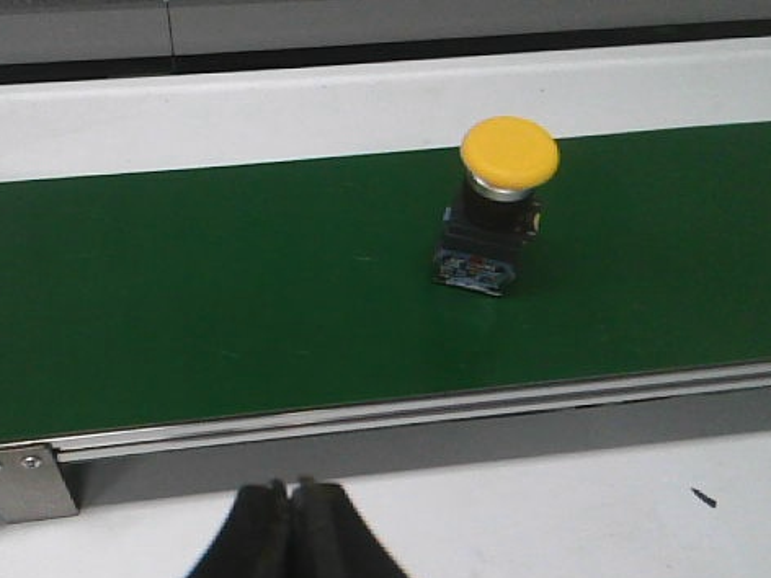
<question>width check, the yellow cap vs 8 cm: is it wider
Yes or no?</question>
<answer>No</answer>
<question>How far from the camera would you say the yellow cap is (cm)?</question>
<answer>30.9 cm</answer>
